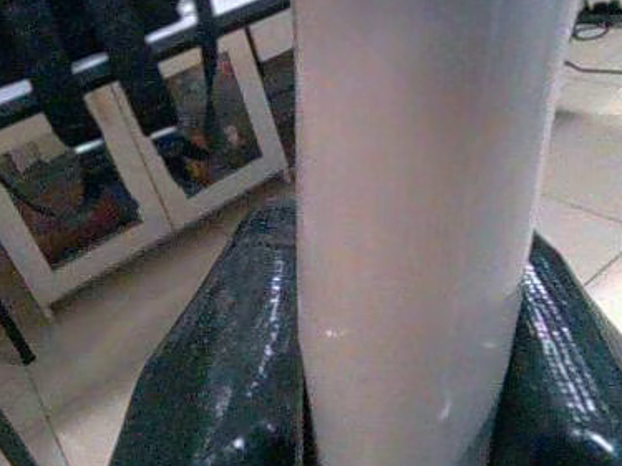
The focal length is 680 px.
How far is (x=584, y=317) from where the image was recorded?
0.062m

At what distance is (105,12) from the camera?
0.615 metres

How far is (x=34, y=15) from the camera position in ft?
1.938

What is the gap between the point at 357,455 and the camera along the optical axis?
0.066 meters

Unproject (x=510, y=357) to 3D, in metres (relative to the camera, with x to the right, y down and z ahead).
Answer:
(0.018, 0.011, 0.062)

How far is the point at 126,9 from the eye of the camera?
622 mm

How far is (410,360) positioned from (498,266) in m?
0.011

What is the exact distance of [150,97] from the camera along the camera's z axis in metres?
0.662

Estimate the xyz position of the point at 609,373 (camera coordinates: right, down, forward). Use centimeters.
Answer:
(2.5, 1.2, 5.8)

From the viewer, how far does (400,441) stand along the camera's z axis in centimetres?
6.4

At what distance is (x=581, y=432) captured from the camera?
55mm

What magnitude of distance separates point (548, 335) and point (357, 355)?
0.055 ft

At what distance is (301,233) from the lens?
6.2 cm

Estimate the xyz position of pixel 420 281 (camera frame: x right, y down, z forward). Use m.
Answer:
(0.009, 0.004, 0.057)

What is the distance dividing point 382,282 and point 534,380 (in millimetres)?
16
